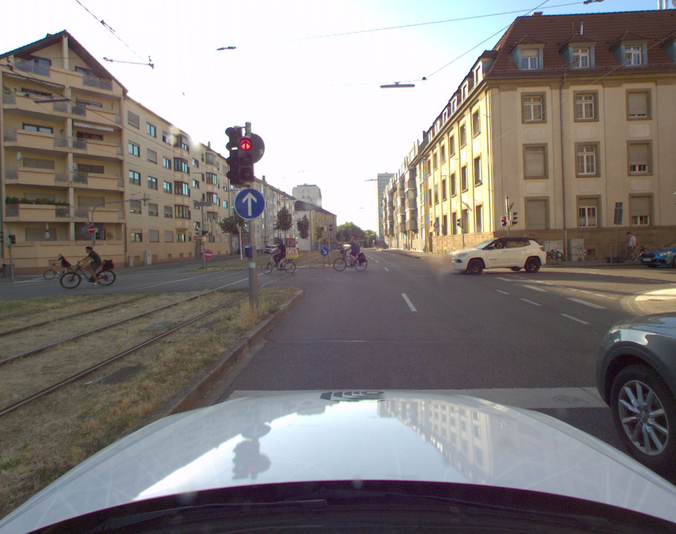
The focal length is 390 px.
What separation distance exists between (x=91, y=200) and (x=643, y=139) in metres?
42.2

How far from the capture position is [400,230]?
63848 millimetres

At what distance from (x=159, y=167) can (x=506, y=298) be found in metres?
41.7

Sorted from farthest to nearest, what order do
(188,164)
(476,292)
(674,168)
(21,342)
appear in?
1. (188,164)
2. (674,168)
3. (476,292)
4. (21,342)

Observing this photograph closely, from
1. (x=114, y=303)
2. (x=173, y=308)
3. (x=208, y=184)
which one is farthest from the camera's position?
(x=208, y=184)

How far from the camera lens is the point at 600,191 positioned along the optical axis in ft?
79.3

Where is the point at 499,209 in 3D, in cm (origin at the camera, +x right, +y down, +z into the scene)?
(1044, -365, 2460)

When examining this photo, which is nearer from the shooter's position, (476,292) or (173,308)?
(173,308)

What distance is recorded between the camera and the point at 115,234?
3568 centimetres

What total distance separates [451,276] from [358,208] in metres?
58.2

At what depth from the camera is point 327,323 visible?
7496 millimetres

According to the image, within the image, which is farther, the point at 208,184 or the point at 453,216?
the point at 208,184

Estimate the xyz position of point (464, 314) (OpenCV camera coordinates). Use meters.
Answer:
(2.69, 0.97, 8.22)

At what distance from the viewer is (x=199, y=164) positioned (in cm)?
5313

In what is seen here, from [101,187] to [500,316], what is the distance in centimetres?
3480

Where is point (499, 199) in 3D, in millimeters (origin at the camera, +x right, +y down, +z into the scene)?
(10425, -4321, 24566)

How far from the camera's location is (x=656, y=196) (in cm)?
2396

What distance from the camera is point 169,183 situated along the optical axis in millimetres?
44621

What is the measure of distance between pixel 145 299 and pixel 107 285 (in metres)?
6.89

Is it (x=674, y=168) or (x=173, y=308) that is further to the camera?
(x=674, y=168)

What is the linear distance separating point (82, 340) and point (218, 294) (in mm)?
5803

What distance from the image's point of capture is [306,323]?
7.53m

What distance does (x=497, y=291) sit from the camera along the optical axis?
460 inches
